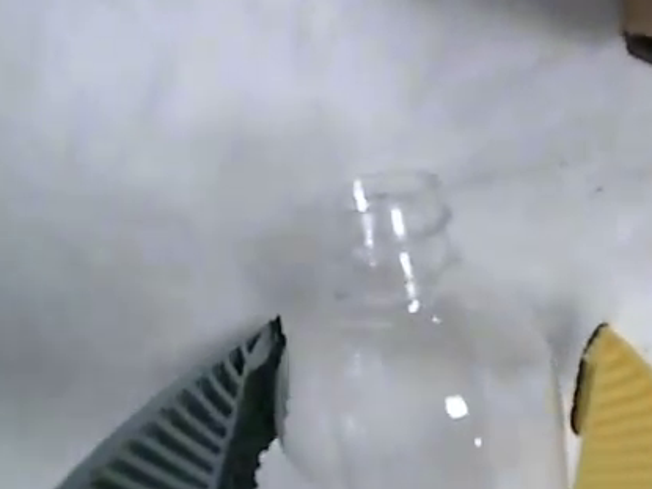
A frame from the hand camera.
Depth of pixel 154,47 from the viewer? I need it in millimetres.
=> 121 mm
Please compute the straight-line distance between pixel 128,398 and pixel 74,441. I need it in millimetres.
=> 15 mm
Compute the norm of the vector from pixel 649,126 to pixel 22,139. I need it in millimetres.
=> 109 mm
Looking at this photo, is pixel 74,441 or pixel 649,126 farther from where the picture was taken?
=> pixel 74,441
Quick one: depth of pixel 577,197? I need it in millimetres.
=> 124 mm
